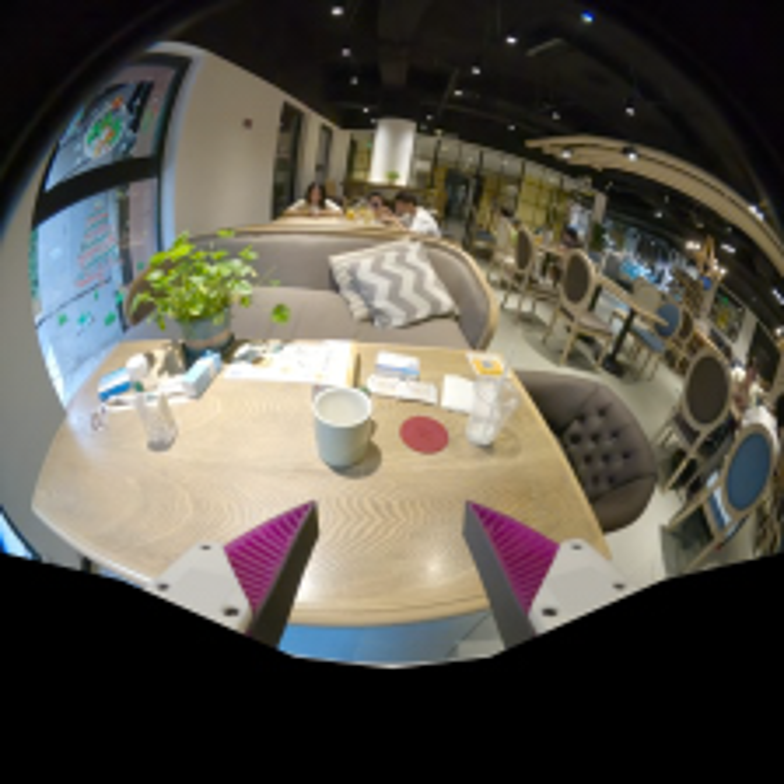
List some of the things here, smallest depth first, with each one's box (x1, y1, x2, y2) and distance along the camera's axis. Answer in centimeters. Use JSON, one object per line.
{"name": "clear glass cup", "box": [133, 392, 178, 452], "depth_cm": 39.1}
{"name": "white ceramic mug", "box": [312, 388, 371, 469], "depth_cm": 48.2}
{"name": "clear glass cup", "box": [466, 378, 522, 444], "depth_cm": 49.1}
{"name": "green potted plant", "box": [130, 231, 290, 354], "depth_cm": 50.8}
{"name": "red round coaster", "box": [399, 416, 448, 455], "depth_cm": 54.4}
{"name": "gray tufted armchair", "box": [518, 371, 658, 532], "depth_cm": 78.7}
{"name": "chevron throw pillow", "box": [350, 242, 458, 329], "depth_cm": 130.8}
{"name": "chevron throw pillow", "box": [329, 238, 410, 322], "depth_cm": 139.3}
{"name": "gray sofa", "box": [122, 220, 497, 350], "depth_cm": 142.5}
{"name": "green potted plant", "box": [588, 224, 609, 252], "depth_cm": 442.2}

